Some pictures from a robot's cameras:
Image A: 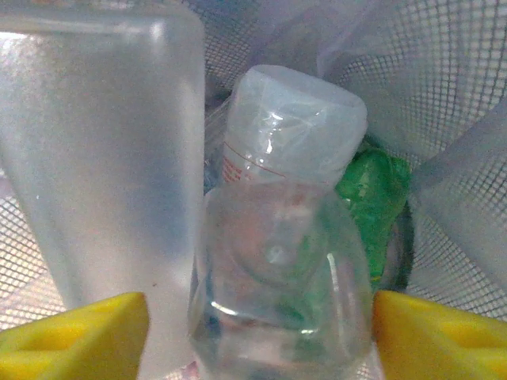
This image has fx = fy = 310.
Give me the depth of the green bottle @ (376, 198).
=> 7.3 inches
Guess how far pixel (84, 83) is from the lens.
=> 3.0 inches
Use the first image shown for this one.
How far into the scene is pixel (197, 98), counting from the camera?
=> 3.7 inches
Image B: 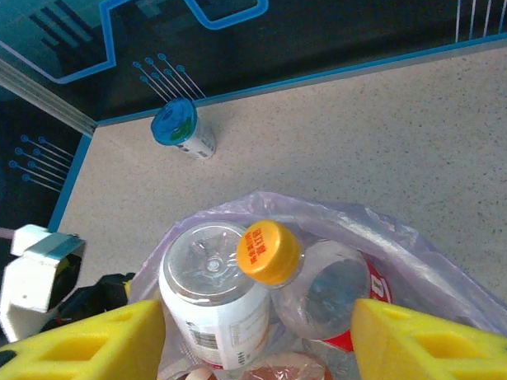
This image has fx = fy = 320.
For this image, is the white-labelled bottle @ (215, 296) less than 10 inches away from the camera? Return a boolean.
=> True
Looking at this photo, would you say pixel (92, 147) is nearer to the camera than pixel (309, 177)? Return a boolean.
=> False
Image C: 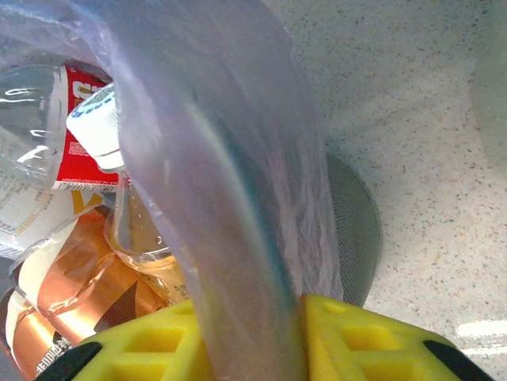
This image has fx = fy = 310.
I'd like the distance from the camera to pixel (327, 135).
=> 14.1 inches
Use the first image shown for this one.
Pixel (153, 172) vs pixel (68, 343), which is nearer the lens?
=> Pixel (68, 343)
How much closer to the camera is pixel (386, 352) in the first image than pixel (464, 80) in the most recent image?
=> 8.0 inches
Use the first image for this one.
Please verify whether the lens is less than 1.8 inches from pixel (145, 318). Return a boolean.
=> False
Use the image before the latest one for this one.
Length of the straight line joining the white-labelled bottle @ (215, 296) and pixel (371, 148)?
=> 16.0 inches
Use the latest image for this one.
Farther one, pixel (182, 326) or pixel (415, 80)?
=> Pixel (415, 80)
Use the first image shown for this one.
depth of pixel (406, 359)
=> 2.9 inches
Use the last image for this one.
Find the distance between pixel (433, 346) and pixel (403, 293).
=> 11.5 inches
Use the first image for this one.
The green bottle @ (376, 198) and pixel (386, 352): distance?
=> 4.5 inches
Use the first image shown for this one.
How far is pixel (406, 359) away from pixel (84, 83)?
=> 4.1 inches
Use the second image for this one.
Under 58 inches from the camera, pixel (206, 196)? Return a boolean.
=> True
